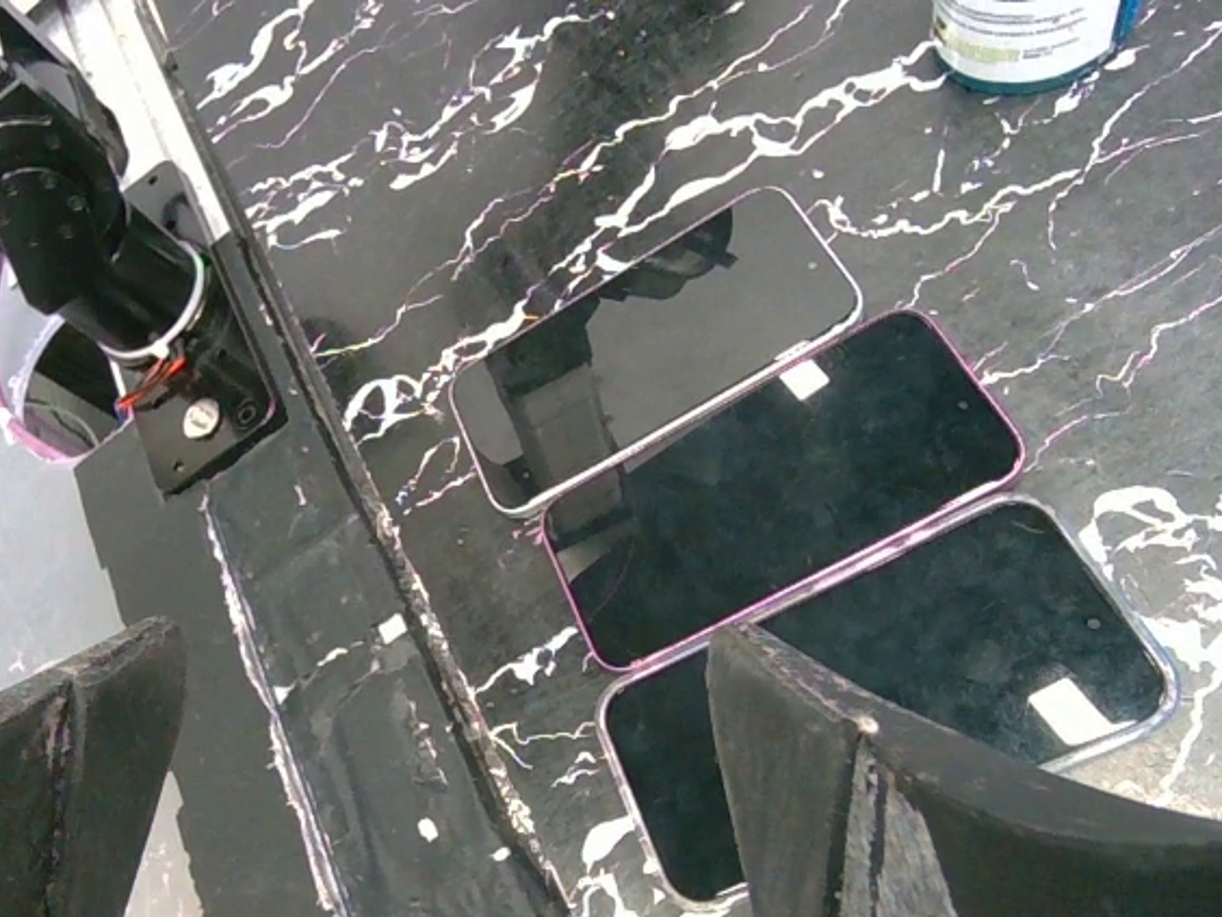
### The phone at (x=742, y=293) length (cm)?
14.8

